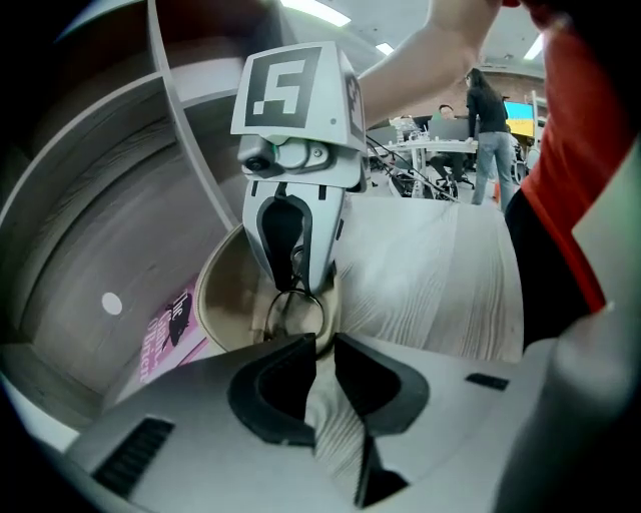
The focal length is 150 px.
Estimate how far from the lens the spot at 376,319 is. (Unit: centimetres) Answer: 13.5
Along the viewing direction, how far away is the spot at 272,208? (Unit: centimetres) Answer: 13.2
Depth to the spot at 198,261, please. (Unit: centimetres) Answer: 27.2
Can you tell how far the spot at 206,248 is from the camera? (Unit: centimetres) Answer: 27.9
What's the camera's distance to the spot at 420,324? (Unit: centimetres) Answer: 11.6
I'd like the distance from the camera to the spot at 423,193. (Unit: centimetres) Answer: 144.0
